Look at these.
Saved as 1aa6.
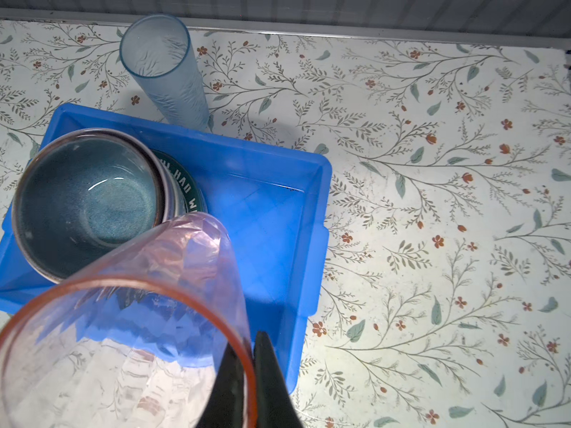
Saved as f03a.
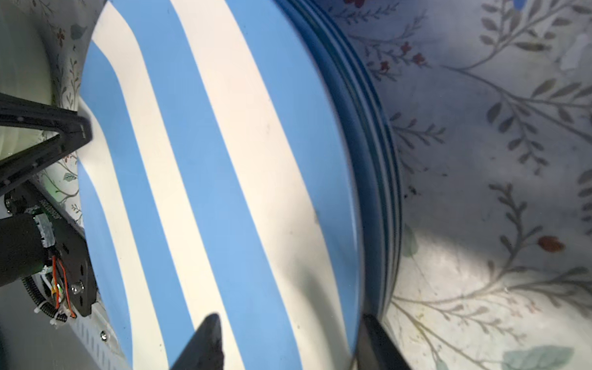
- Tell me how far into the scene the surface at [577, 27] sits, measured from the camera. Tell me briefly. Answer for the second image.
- Maybe 9.5cm.
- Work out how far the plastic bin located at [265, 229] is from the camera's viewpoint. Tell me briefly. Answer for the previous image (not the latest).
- Looks like 35.8cm.
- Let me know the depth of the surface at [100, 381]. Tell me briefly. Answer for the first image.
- Close to 9.9cm.
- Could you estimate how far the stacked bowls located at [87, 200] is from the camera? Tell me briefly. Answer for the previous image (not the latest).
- 25.9cm from the camera.
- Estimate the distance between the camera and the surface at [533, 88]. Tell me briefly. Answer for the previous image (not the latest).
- Looks like 44.0cm.
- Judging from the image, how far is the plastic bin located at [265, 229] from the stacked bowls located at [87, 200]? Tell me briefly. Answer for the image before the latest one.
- Approximately 23.3cm.
